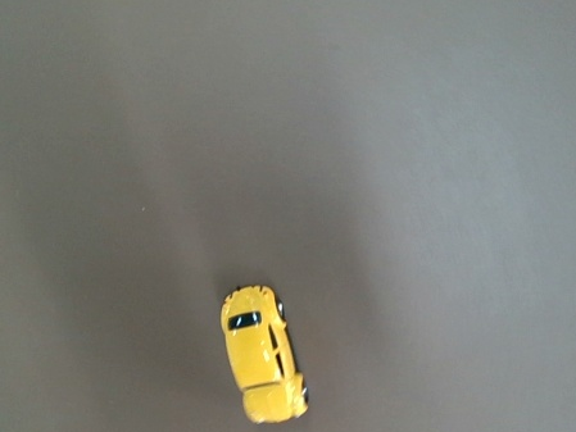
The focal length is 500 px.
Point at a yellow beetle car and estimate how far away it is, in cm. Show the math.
Pixel: (254, 326)
Opposite edges: (243, 288), (281, 421)
Apparent size = sqrt((281 - 243)^2 + (421 - 288)^2) = 138 px
Physical size ≈ 10.5 cm
Depth = focal length * physical size / apparent size = 500 * 10.5 / 138 = 38.0 cm
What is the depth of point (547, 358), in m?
0.348
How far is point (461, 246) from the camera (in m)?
0.348
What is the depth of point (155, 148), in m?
0.384
